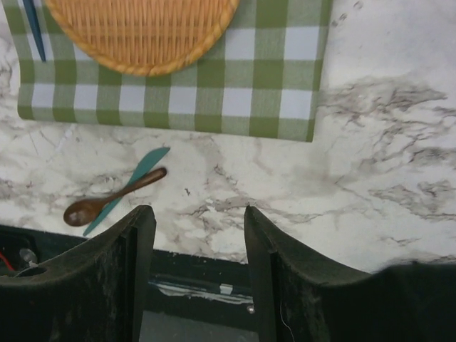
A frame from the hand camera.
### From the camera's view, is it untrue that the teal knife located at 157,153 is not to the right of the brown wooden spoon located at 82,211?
yes

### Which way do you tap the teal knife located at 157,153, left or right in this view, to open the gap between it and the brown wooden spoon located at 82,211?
right

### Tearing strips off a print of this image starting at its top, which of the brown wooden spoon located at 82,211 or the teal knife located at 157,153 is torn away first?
the teal knife

